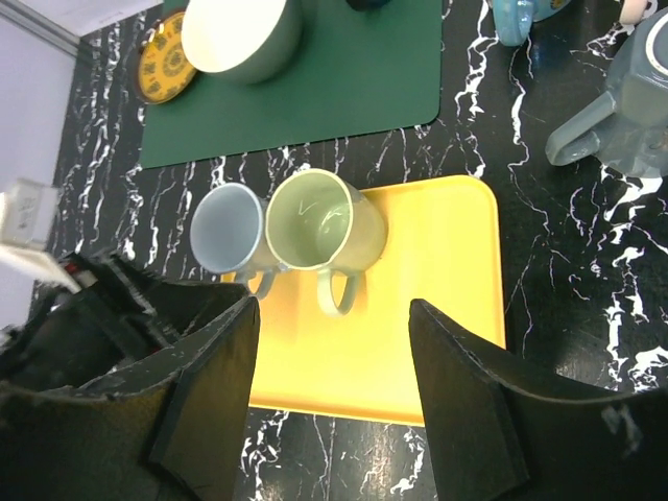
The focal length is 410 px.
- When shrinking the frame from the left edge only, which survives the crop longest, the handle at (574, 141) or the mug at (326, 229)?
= the handle
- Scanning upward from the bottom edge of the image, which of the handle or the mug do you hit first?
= the mug
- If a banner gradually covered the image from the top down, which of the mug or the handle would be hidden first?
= the handle
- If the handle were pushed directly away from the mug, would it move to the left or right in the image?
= right
